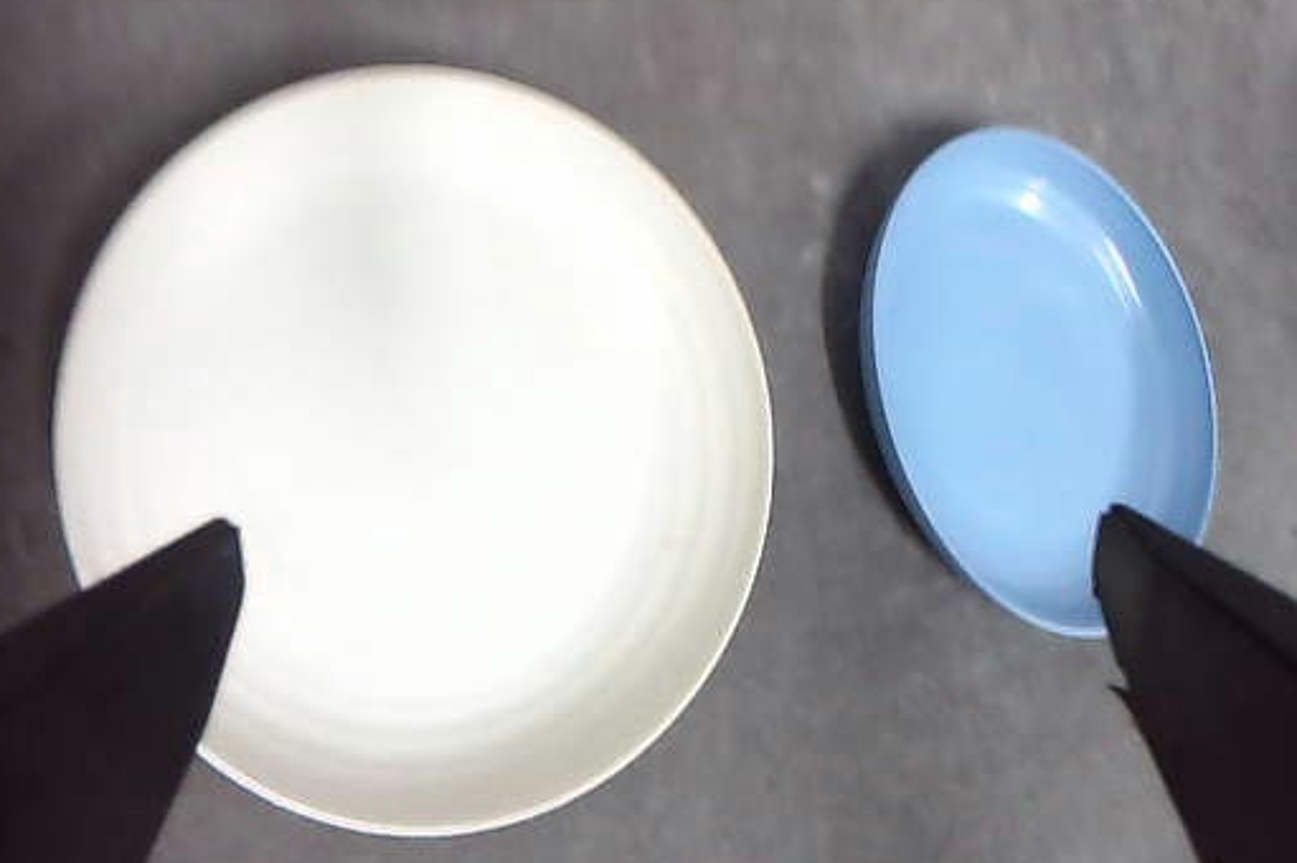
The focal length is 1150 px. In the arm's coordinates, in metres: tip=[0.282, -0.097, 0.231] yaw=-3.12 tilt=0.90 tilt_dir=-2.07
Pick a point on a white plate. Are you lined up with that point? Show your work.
White plate: pixel (414, 445)
Where the gripper would land, going straight down: (237, 662)
Offset right in the picture ≈ 0.040 m
Offset up in the picture ≈ 0.059 m
Picture right, in the arm's axes = (cos(yaw), sin(yaw)) = (cos(-3.12), sin(-3.12)) = (-1.000, -0.022)
Picture up, in the arm's axes = (-sin(yaw), cos(yaw)) = (0.022, -1.000)
Move = offset right × picture right + offset up × picture up = 0.040 × (-1.000, -0.022) + 0.059 × (0.022, -1.000) = (-0.039, -0.060) m
New position = tip + move = (0.282, -0.097) + (-0.039, -0.060) = (0.243, -0.157) m
Length of the move = √((-0.039)² + (-0.060)²) = 0.072 m
Lined up (within 0.02 m)? 0.072 ≥ 0.02, so no
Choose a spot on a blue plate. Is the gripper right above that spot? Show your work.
Blue plate: pixel (1036, 369)
Where the gripper would land, going straight down: (237, 662)
Offset right in the picture ≈ 0.302 m
Offset up in the picture ≈ 0.123 m
Picture right, in the arm's axes = (cos(yaw), sin(yaw)) = (cos(-3.12), sin(-3.12)) = (-1.000, -0.022)
Picture up, in the arm's axes = (-sin(yaw), cos(yaw)) = (0.022, -1.000)
Move = offset right × picture right + offset up × picture up = 0.302 × (-1.000, -0.022) + 0.123 × (0.022, -1.000) = (-0.299, -0.130) m
New position = tip + move = (0.282, -0.097) + (-0.299, -0.130) = (-0.017, -0.227) m
Length of the move = √((-0.299)² + (-0.130)²) = 0.326 m
Lined up (within 0.02 m)? 0.326 ≥ 0.02, so no
